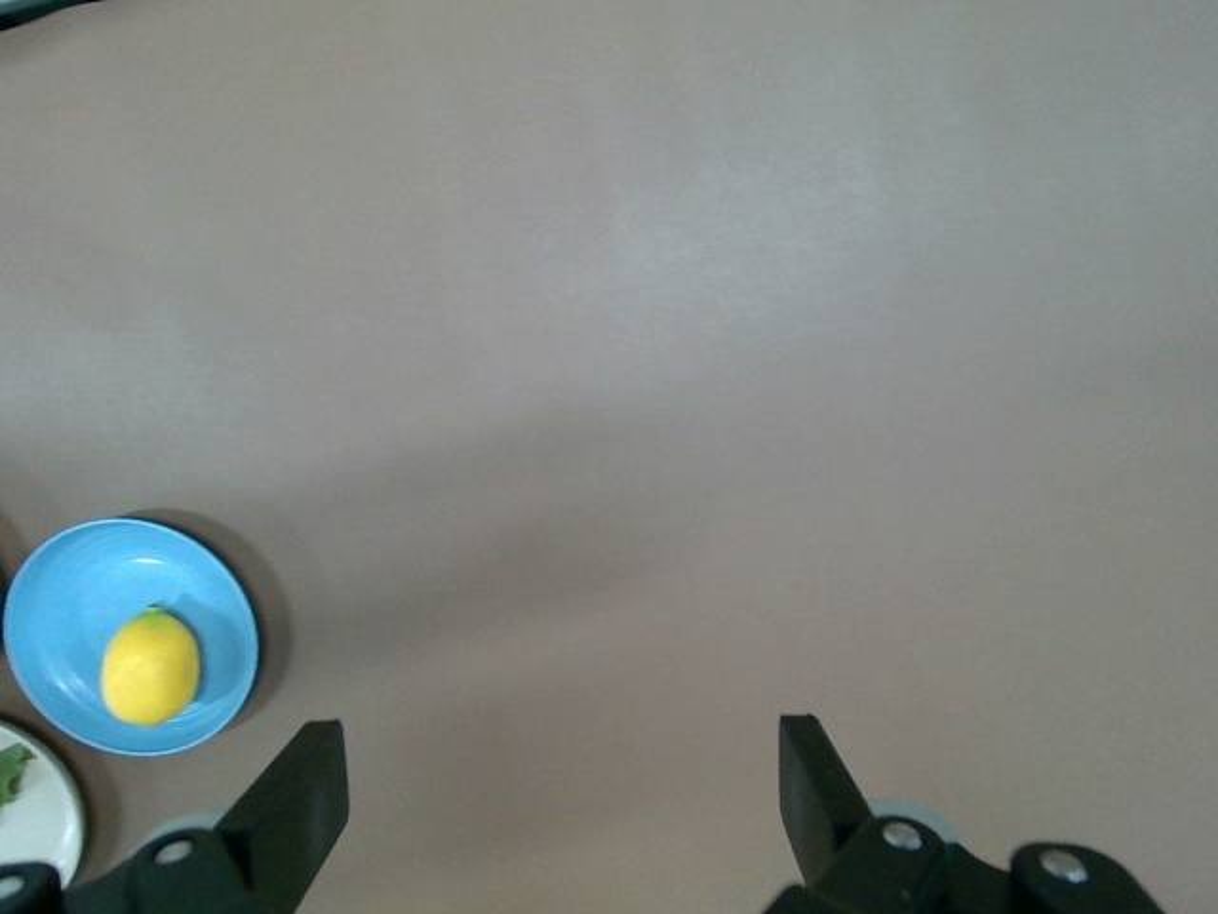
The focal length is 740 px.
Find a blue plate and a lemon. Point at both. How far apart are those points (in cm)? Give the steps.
Blue plate: pixel (75, 591), depth ≈ 58.6 cm
Lemon: pixel (153, 667), depth ≈ 54.3 cm
Difference in the image plane ≈ 10.2 cm
Depth difference = 58.6 - 54.3 = 4.3 cm
Straight-line distance = √(difference in the image plane² + depth difference²) = √(10.2² + 4.3²) = 11.1 cm
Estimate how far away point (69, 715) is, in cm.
59.6
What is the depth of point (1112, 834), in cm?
61.7
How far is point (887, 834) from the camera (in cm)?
10.5
